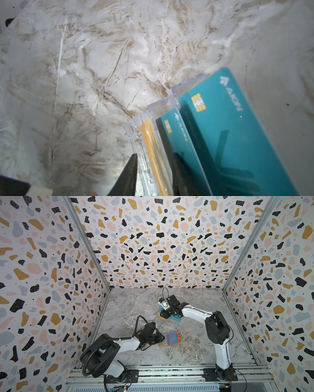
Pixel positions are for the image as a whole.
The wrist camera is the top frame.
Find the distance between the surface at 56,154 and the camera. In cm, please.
19.7 centimeters
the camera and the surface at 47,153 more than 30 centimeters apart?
no
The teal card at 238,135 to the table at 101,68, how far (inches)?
8.7 inches
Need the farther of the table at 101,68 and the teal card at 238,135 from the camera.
the table
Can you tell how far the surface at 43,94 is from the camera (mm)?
229 millimeters
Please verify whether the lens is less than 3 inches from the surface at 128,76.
no
